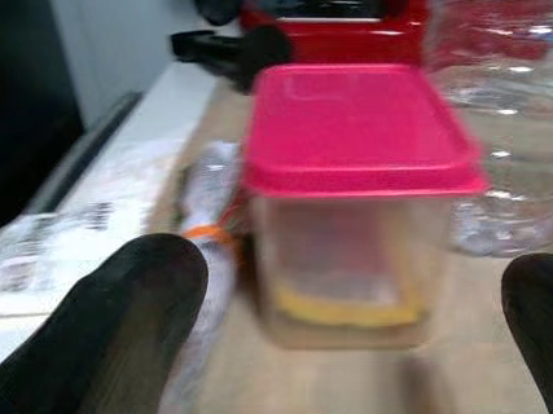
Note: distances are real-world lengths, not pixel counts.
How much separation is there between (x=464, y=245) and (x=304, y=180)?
0.321 feet

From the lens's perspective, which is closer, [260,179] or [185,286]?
[185,286]

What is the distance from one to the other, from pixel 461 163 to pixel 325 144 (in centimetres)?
3.8

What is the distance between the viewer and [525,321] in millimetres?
91

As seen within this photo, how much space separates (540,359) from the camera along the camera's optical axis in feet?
0.28

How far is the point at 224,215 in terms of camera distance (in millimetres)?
190

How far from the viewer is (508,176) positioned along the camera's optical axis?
0.631ft

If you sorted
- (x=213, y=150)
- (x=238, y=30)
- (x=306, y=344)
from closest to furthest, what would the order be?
(x=306, y=344) < (x=213, y=150) < (x=238, y=30)

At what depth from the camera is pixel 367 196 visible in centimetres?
14.0

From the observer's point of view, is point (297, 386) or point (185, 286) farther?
point (297, 386)

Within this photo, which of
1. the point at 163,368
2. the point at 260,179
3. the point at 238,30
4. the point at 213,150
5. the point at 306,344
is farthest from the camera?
the point at 238,30

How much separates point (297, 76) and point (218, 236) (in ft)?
0.22

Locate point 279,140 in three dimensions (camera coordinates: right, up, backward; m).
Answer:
(0.001, 0.019, -0.156)

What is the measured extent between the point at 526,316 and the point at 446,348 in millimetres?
90

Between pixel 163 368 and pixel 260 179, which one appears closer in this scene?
pixel 163 368

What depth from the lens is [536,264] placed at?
8.9 centimetres

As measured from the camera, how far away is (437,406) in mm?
157

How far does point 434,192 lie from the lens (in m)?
0.14

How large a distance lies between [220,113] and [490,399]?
26.0cm

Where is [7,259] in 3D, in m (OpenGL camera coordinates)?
(-0.104, -0.021, -0.210)

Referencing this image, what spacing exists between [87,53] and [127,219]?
0.45 metres

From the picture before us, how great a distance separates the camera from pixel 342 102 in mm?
176

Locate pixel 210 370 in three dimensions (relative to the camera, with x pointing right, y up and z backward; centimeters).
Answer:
(-2.2, -5.4, -17.2)
